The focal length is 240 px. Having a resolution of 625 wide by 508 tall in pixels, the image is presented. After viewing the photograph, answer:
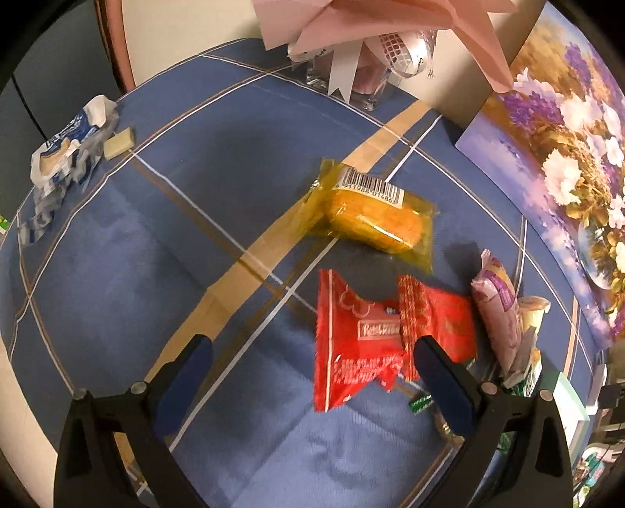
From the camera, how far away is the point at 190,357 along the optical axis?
0.081 metres

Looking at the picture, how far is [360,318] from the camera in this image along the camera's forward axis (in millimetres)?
120

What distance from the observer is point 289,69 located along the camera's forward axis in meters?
0.279

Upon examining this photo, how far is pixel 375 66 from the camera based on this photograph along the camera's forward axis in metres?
0.202

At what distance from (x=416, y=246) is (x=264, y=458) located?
0.191 m

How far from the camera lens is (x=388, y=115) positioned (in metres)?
0.263

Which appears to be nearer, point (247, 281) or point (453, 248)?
point (247, 281)

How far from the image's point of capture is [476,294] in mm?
173

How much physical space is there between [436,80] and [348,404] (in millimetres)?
445

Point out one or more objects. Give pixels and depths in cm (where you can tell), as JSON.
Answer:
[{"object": "red packet", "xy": [357, 339], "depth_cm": 11.6}, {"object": "yellow cake packet", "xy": [372, 213], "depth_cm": 15.8}, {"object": "blue-and-white wrapper", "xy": [64, 144]}]

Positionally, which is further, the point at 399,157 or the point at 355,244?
the point at 399,157

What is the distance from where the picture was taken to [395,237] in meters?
0.163

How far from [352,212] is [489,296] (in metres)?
0.132

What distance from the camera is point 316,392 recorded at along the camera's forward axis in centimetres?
10.8

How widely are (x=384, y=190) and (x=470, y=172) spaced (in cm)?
20.1

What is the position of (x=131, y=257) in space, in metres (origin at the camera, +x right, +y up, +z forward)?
(-0.150, 0.009, 0.158)

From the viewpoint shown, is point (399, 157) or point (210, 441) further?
point (399, 157)

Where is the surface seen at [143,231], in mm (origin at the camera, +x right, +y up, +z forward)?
(-144, 31, 167)
